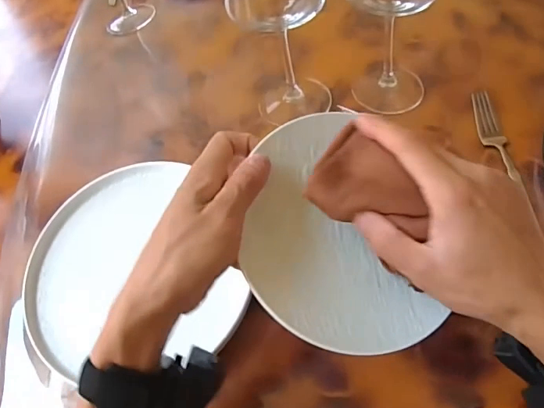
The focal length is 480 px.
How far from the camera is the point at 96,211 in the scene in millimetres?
458

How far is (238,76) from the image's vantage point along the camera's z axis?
56.9 centimetres

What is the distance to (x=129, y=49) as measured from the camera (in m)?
0.661

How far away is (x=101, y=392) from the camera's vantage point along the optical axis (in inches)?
10.26

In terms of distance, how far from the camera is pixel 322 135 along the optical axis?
0.351 meters

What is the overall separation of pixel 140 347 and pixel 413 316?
18.0 cm

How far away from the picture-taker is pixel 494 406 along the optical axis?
32.0cm

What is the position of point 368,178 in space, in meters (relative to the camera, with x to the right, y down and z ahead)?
(0.058, -0.016, 0.285)

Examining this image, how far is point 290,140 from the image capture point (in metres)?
0.346

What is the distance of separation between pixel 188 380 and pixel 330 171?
0.533 feet

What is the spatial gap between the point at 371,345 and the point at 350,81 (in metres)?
0.332

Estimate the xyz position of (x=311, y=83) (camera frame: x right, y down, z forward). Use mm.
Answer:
(43, -137, 532)

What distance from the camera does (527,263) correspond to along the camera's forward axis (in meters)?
0.240

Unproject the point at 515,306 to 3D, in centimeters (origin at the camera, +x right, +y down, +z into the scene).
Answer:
(13.5, 5.4, 23.7)

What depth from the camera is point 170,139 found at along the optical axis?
1.702 ft
